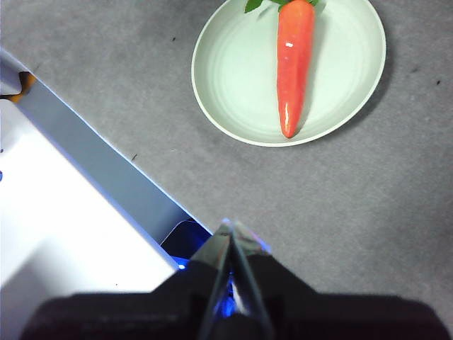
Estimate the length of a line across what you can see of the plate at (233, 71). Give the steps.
Real span ≈ 19.6 cm
Opposite edges: (191, 73), (381, 73)
Span in pixels = 381 − 191 = 190 px
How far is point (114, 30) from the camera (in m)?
0.435
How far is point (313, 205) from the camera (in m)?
0.312
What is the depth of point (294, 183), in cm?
32.2
